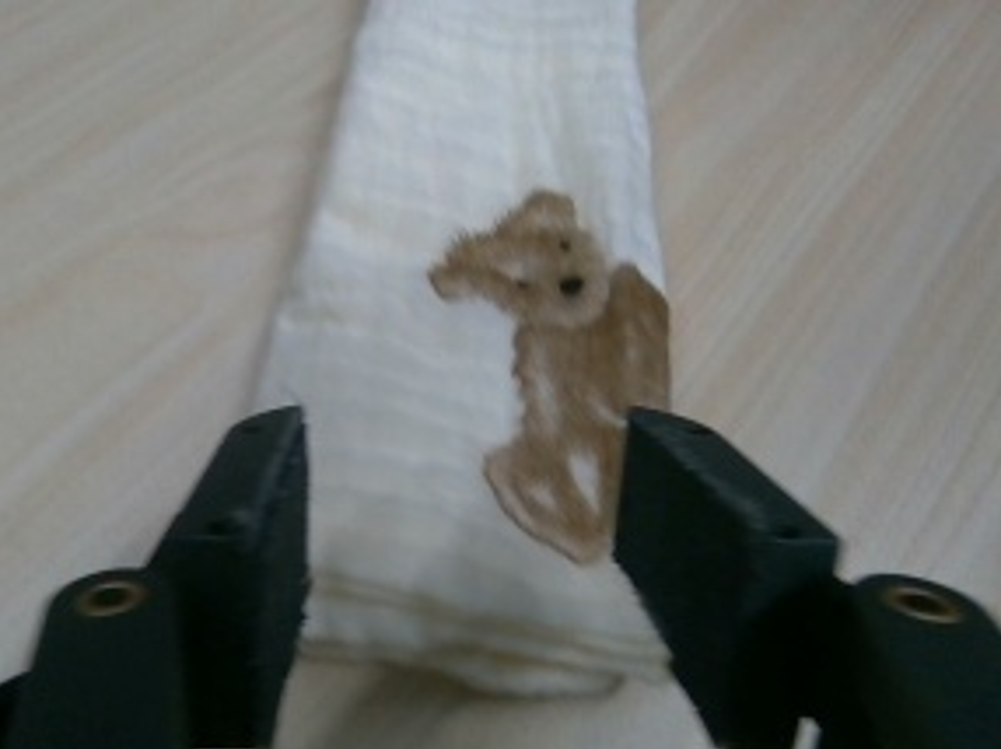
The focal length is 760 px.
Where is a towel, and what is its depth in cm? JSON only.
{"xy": [467, 334], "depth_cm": 16.6}
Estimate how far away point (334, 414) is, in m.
0.16
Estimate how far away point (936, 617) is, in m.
0.06
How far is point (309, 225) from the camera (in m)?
0.18
